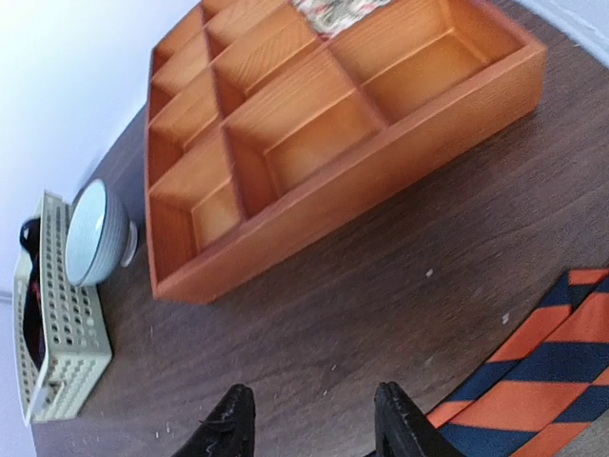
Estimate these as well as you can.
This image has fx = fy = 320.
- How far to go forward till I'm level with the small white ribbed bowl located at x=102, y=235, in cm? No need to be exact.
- 17 cm.
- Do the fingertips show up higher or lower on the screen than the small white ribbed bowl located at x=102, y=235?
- Lower.
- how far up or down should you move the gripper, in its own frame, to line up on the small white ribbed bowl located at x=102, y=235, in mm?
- 21 mm down.
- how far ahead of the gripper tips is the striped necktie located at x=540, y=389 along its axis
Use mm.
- 7 mm.
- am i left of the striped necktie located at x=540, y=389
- Yes.
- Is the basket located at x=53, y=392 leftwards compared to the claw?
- Yes.
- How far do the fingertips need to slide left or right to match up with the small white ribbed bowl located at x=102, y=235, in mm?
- 189 mm left.
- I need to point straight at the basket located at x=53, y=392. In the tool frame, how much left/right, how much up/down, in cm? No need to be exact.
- 30 cm left and 20 cm down.
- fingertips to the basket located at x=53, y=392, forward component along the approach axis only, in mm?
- 100 mm.
